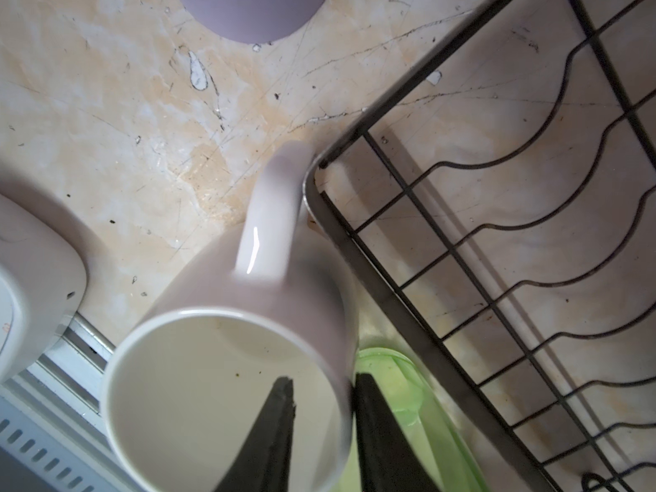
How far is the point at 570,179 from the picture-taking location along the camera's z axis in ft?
0.485

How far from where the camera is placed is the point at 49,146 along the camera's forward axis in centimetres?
15.2

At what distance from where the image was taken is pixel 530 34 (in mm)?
132

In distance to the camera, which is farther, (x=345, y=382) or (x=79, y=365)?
(x=79, y=365)

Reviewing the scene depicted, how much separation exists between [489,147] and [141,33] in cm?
18.4

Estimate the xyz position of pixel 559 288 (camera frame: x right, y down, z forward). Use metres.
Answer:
(0.131, 0.022, 0.163)

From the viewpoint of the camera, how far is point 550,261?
159 millimetres

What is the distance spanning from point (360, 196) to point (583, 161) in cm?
11.3

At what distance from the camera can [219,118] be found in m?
0.146

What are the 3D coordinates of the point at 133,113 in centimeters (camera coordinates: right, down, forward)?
(-10.5, -6.6, 14.7)

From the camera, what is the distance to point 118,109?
0.146 m

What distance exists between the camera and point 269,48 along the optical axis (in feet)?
0.450

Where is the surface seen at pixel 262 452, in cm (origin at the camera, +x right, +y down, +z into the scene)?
(-1.5, 4.3, 6.4)

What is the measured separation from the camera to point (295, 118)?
145 mm

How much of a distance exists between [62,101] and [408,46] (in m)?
0.182

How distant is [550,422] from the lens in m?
0.189

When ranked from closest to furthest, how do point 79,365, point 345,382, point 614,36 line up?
point 345,382
point 614,36
point 79,365

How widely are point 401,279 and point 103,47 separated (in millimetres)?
196

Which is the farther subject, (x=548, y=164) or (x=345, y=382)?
(x=548, y=164)

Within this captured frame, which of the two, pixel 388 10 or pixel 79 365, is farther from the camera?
pixel 79 365

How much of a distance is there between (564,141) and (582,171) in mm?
18

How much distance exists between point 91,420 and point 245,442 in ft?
0.706

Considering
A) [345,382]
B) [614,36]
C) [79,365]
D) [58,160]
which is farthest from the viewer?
[79,365]
